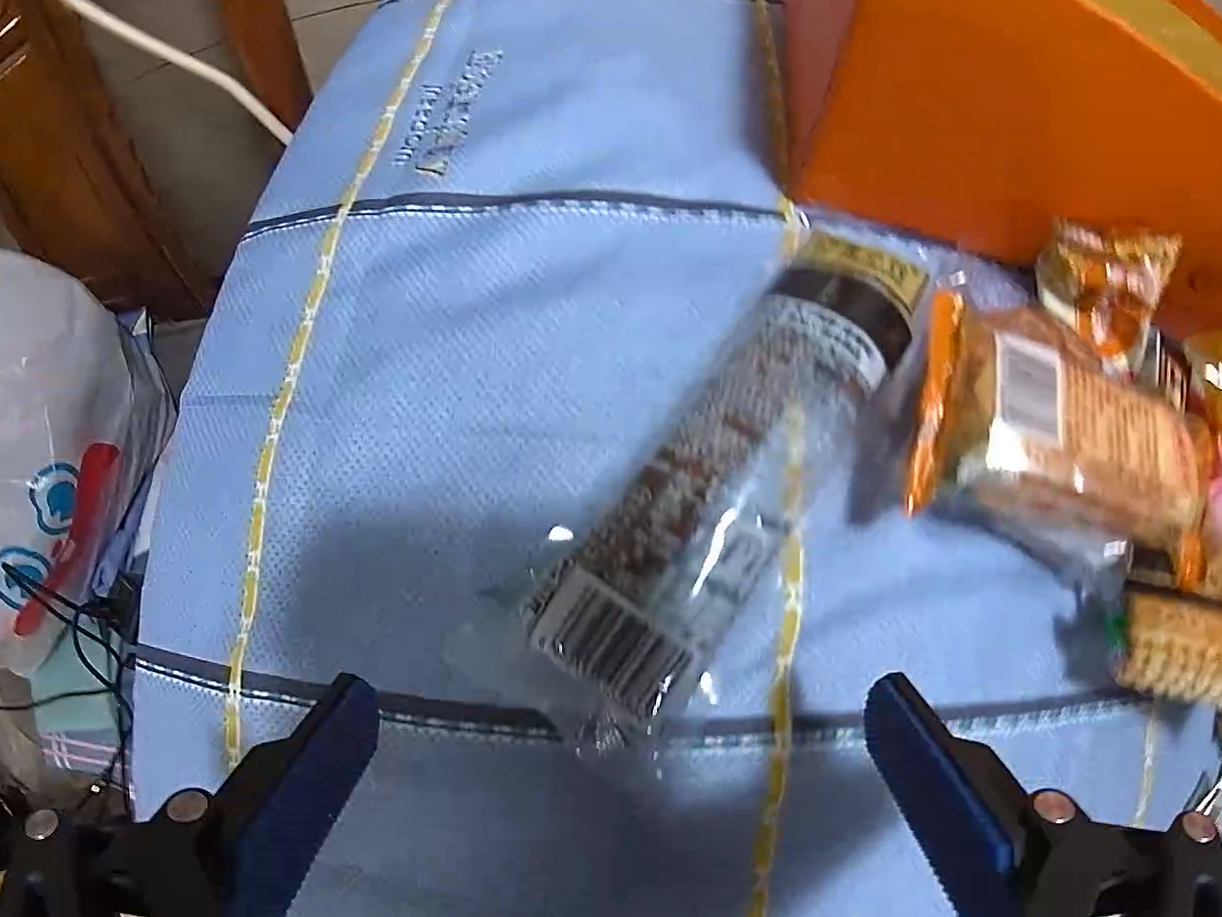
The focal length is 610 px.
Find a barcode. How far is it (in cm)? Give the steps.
Pixel: (591, 631)
Opposite edges: (549, 600), (680, 694)
Size in pixels = sqrt((680 - 549)^2 + (694 - 600)^2) = 161 px
Actual size ≈ 3.8 cm
Depth = focal length * actual size / size in pixels = 610 * 3.8 / 161 = 14.4 cm
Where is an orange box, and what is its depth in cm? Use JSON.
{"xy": [994, 66], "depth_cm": 10.0}
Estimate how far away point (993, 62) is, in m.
0.099
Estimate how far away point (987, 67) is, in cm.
10.2
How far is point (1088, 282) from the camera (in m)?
0.148
